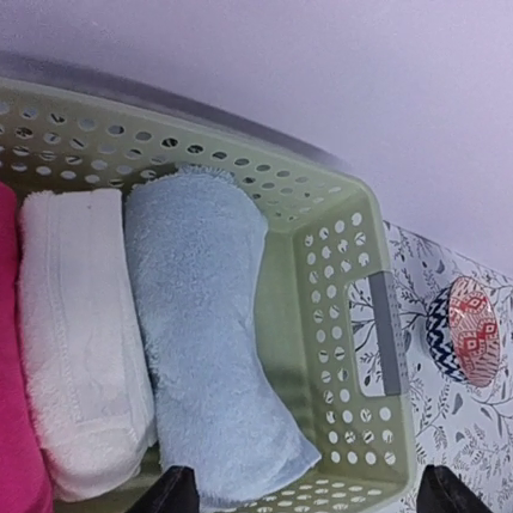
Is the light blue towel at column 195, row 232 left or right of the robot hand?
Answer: left
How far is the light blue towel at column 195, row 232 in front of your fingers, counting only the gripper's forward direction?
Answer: 12.8 centimetres
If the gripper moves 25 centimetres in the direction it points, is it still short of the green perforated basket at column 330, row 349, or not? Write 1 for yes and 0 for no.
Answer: 0
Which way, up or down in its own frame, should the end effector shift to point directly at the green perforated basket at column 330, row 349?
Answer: down
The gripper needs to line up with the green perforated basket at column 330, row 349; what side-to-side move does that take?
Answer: 1.5 centimetres to the right
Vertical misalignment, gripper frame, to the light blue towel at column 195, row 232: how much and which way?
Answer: 2.4 centimetres up
